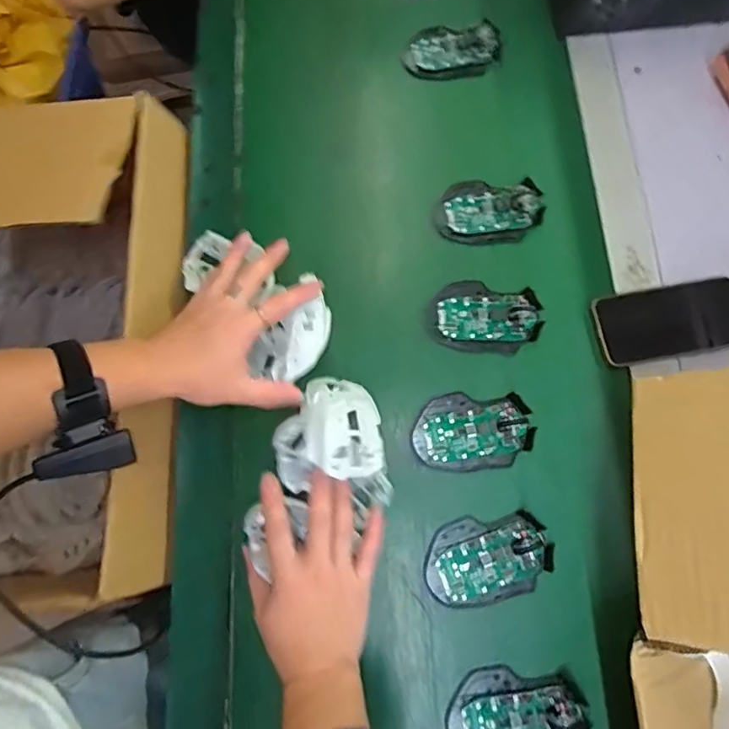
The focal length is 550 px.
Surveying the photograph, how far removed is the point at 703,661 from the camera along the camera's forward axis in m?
0.42

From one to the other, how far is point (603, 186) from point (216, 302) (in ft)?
1.42

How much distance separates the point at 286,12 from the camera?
67.4 cm

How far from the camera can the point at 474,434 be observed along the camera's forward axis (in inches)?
20.87

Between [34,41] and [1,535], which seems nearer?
[1,535]

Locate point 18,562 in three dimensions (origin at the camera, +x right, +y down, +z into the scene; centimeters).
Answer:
(-41.8, 23.5, 71.2)

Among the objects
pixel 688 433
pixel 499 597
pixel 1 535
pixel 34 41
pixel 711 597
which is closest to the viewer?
pixel 711 597

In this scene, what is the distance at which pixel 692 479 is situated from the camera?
0.38m

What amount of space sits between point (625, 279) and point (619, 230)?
59mm

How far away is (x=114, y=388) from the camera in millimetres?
450

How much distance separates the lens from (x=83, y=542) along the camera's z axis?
707 millimetres

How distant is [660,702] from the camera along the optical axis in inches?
15.07

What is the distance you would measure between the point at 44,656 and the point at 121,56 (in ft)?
3.09

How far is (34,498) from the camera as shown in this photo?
72.3 centimetres

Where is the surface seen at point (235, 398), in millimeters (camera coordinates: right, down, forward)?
(-112, 27, 490)

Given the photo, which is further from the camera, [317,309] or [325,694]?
[317,309]

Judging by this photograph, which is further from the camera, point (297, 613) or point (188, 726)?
point (188, 726)

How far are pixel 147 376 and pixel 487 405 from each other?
1.009 ft

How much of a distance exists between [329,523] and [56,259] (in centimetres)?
57.0

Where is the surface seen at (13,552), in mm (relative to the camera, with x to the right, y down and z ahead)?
(-425, 224, 713)

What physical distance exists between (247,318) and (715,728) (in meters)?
0.47

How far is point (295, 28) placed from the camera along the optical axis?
26.30 inches

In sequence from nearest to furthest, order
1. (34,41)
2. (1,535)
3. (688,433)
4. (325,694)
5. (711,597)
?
(711,597) < (688,433) < (325,694) < (1,535) < (34,41)
